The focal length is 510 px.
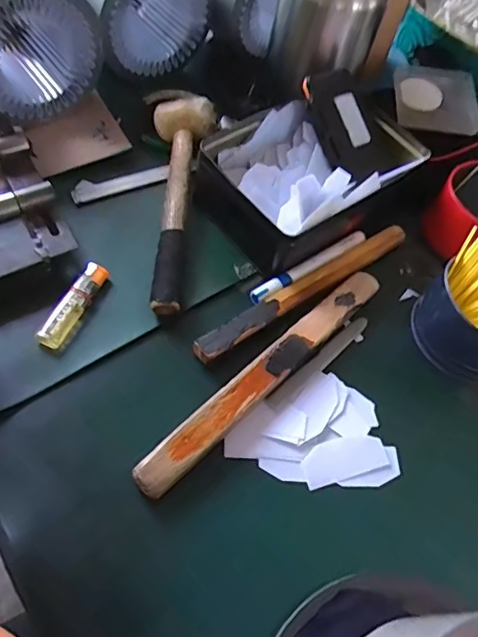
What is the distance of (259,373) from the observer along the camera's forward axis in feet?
1.401

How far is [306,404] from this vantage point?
17.13 inches

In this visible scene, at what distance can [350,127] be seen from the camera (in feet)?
1.765

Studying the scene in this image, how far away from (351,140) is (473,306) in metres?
0.216

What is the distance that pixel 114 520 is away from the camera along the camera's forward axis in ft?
1.214

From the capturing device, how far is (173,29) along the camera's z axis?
0.607 m

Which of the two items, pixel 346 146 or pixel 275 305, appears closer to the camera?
pixel 275 305

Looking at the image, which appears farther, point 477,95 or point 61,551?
point 477,95

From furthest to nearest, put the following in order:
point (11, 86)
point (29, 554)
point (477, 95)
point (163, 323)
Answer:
point (477, 95)
point (11, 86)
point (163, 323)
point (29, 554)

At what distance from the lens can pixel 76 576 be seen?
14.23 inches

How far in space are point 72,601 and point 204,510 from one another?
0.105 m

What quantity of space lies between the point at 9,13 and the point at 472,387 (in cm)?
55.9

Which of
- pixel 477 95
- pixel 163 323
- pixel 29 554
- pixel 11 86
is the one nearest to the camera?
pixel 29 554

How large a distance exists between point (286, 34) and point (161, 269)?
341 mm

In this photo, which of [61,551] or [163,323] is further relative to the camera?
[163,323]

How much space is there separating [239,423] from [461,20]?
61.8 cm

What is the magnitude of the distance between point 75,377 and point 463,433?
325 millimetres

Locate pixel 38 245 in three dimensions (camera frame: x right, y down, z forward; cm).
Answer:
(-18.0, -6.6, 44.9)

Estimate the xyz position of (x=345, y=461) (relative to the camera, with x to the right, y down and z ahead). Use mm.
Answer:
(84, 112, 419)

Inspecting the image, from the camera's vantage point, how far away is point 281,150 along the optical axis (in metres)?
0.534

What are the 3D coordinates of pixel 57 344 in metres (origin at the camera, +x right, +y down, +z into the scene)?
(-0.153, 0.021, 0.429)

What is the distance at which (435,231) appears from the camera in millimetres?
548

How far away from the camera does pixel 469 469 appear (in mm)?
429
